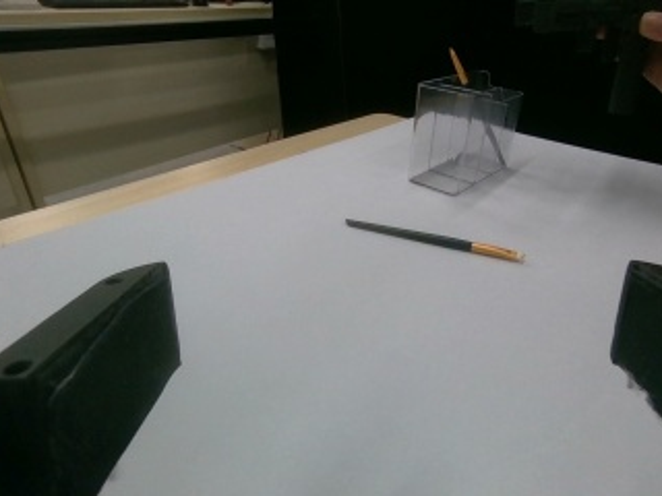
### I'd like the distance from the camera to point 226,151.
72 in

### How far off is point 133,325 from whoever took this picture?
3 in

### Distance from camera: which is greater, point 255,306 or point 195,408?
point 255,306

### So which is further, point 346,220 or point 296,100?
point 296,100

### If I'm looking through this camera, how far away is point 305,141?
25 in

